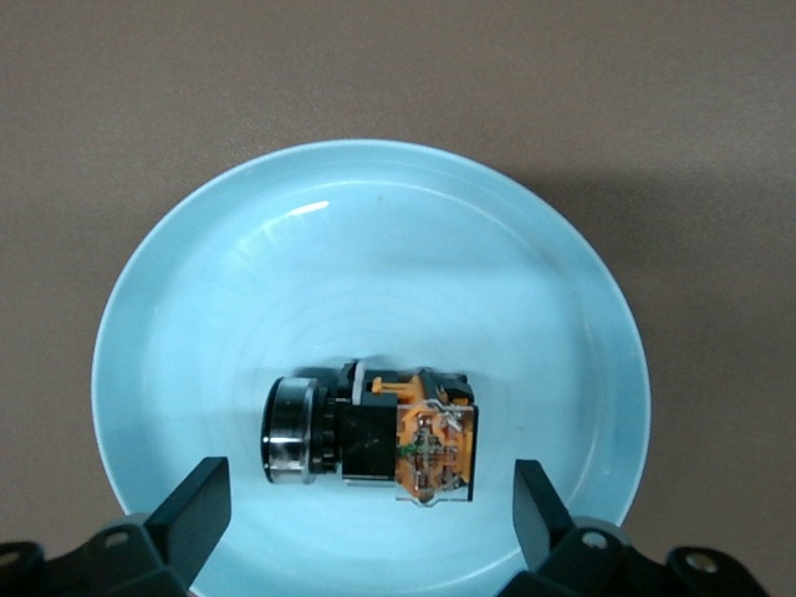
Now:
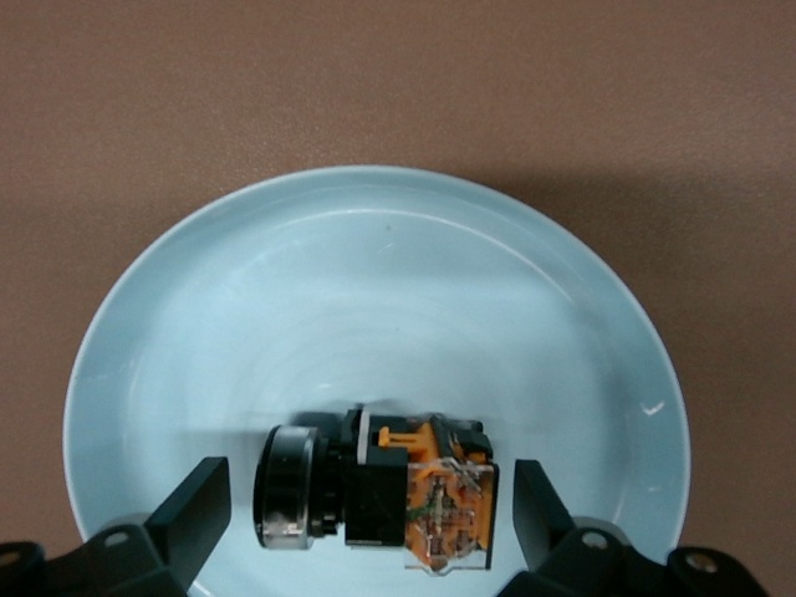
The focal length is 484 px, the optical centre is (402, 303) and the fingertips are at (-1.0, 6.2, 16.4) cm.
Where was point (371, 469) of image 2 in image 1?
[365, 410]
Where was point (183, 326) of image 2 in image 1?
[195, 290]
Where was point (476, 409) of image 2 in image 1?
[462, 365]
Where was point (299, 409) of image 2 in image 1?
[301, 364]
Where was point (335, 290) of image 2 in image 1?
[333, 255]
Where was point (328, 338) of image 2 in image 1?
[327, 299]
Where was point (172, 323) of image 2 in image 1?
[185, 288]
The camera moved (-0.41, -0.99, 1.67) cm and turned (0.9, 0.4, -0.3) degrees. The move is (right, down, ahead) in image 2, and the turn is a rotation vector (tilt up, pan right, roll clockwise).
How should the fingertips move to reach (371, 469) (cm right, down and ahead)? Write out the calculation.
In image 1: (365, 410)
Lens distortion: small
With the camera's turn undone = (365, 410) rotated by (-0.9, -0.4, 0.3) degrees = (361, 418)
Parallax in y = 418 - 469 = -51 px
Pixels from centre = 418 - 303 = 115 px
Depth = (focal length × move down - pixels from centre × move ahead) / parallax = (484 × (-0.99) - 115 × 1.67) / (-51) = (-479.16 - 192.05) / (-51) = -671.21 / (-51) = 13.2 cm
Right of the camera = (x - centre x) × depth / focal length = (371 - 402) × 13.2 / 484 = -0.8 cm
Down from the camera = (y - centre y) × depth / focal length = (469 - 303) × 13.2 / 484 = 4.5 cm
Offset = (right, down, depth) - fingertips = (-0.8, 4.5, 13.2) - (-1.0, 6.2, 16.4) = (0.2, -1.7, -3.2) cm
Between the fingers? no
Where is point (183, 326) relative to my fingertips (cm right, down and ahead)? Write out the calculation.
In image 1: (195, 290)
Lens distortion: small
With the camera's turn undone = (195, 290) rotated by (-0.9, -0.4, 0.3) degrees = (191, 296)
Parallax in y = 296 - 326 = -30 px
Pixels from centre = 296 - 303 = -7 px
Depth = (focal length × move down - pixels from centre × move ahead) / parallax = (484 × (-0.99) - (-7) × 1.67) / (-30) = (-479.16 - (-11.69)) / (-30) = -467.47 / (-30) = 15.6 cm
Right of the camera = (x - centre x) × depth / focal length = (183 - 402) × 15.6 / 484 = -7.1 cm
Down from the camera = (y - centre y) × depth / focal length = (326 - 303) × 15.6 / 484 = 0.7 cm
Offset = (right, down, depth) - fingertips = (-7.1, 0.7, 15.6) - (-1.0, 6.2, 16.4) = (-6.1, -5.5, -0.8) cm
Between the fingers? no
